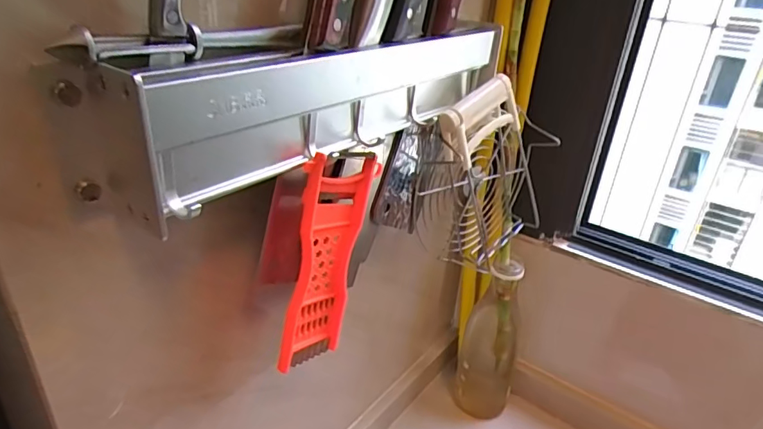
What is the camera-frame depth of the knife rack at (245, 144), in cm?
35.3
